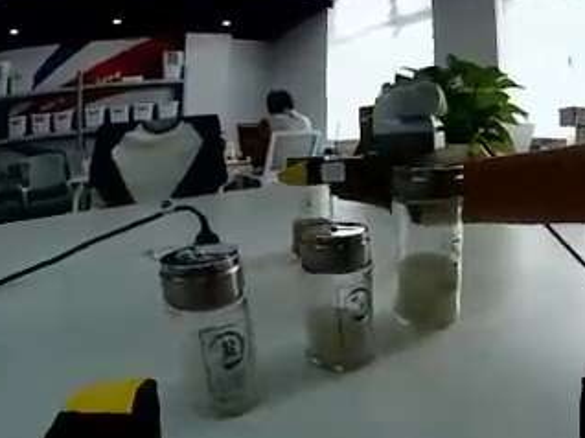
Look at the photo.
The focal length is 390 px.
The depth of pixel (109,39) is 14.5 ft.
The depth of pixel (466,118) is 2.7 ft.
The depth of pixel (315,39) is 14.4 ft.
